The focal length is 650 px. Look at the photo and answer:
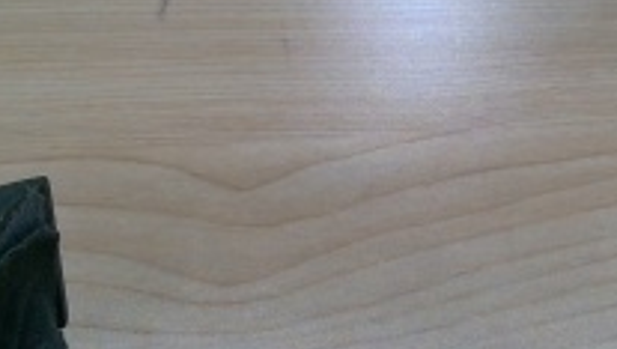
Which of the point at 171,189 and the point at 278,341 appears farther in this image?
the point at 171,189

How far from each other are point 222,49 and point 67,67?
0.137ft

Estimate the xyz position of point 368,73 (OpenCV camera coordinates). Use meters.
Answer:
(0.016, -0.027, 0.176)

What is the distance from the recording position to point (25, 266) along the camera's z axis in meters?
0.078

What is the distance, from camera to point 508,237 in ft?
0.463

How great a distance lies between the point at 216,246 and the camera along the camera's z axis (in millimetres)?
138

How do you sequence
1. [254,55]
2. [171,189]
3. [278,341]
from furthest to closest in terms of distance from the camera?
[254,55], [171,189], [278,341]

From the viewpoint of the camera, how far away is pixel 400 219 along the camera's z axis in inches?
5.66

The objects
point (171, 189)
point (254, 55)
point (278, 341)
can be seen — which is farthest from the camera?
point (254, 55)

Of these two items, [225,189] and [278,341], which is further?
[225,189]

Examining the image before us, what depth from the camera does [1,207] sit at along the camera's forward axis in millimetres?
77

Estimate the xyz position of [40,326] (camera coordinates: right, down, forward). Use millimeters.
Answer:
(-34, 19, 82)

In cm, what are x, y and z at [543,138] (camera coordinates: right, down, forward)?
(5.9, -0.9, 16.1)

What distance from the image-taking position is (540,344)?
12.5 cm

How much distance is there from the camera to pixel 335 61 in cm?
17.9

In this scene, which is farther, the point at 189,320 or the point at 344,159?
the point at 344,159

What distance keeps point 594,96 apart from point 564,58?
0.054ft

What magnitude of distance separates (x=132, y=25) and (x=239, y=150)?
59mm

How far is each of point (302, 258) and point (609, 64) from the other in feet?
0.356

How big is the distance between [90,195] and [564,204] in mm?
108

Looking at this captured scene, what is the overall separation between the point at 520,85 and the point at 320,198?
0.068m

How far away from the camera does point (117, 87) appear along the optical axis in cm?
17.0

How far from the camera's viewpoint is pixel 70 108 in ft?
0.539
